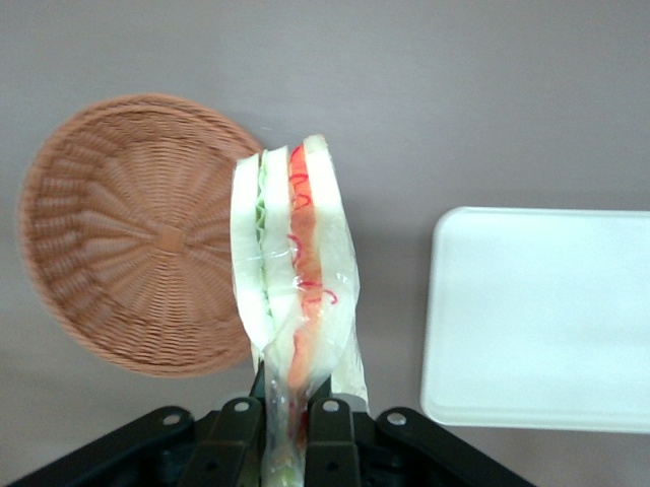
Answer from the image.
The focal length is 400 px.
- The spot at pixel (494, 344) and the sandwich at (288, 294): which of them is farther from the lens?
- the spot at pixel (494, 344)
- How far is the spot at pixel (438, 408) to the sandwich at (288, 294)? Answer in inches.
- 15.9 inches
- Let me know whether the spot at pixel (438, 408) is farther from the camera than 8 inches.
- yes
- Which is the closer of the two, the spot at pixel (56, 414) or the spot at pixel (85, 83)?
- the spot at pixel (85, 83)
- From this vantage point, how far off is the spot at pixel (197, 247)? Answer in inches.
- 17.3 inches
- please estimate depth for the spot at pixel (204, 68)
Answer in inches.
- 16.3 inches
